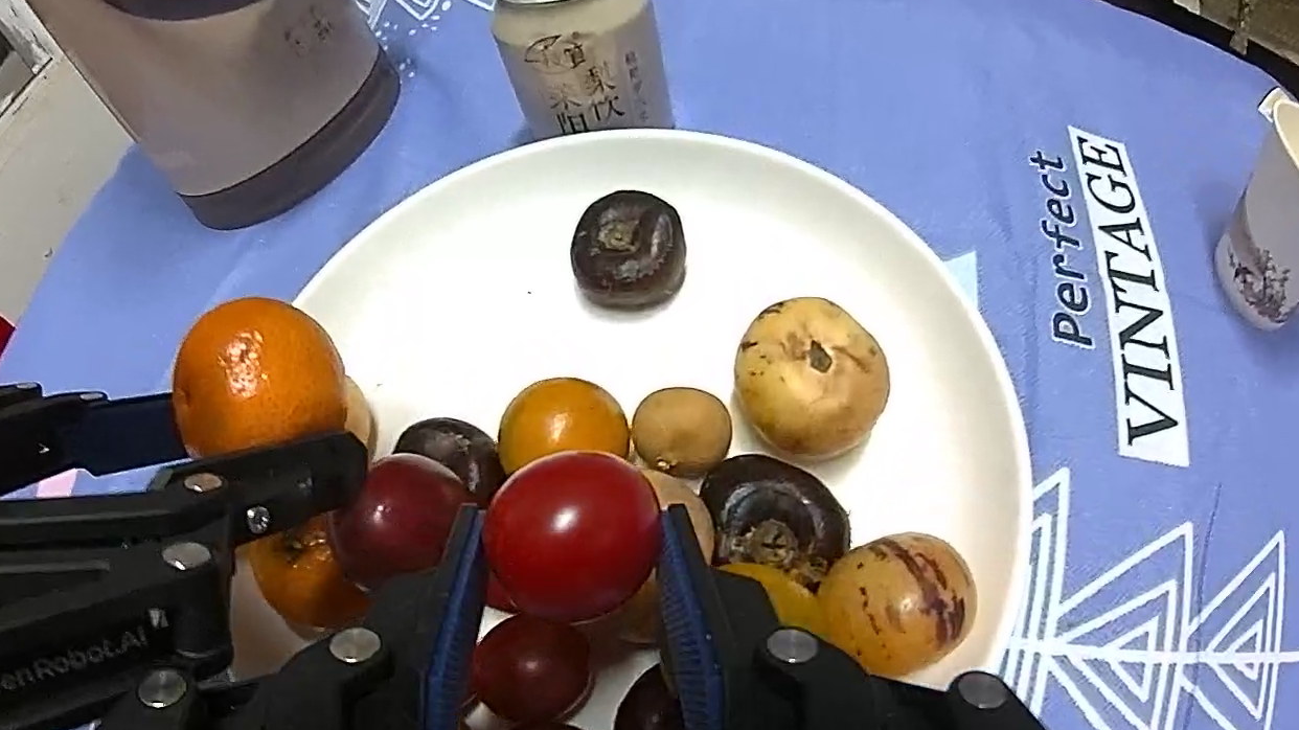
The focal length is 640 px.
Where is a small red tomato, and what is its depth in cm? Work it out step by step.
Position in the image: (574, 520)
Edges: (483, 536), (659, 536)
Span in pixels = 659 - 483 = 176 px
Actual span ~ 3.1 cm
Depth = focal length * actual span / span in pixels = 640 * 3.1 / 176 = 11.3 cm
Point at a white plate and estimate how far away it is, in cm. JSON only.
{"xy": [452, 303], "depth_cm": 24.8}
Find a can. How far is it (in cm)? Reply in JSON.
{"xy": [574, 24], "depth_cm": 21.0}
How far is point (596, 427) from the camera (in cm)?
17.6
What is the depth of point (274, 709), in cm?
6.2
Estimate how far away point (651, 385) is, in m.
0.22
